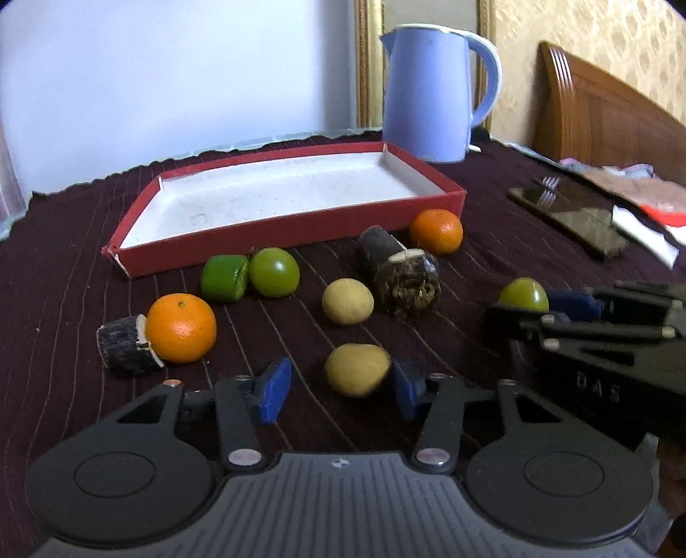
* **depth of the point at 256,305:** 8 inches
* **more distant: the point at 322,166 or the point at 173,279:** the point at 322,166
* **the point at 449,182 depth value:** 12 inches
* **the point at 419,397 depth (from camera):** 4 inches
* **the point at 124,379 depth:** 6 inches
* **dist the point at 124,379 to the point at 173,279:** 4 inches
* **range the point at 419,217 to the point at 449,182:** 3 inches
* **the point at 419,217 depth (from camera):** 10 inches
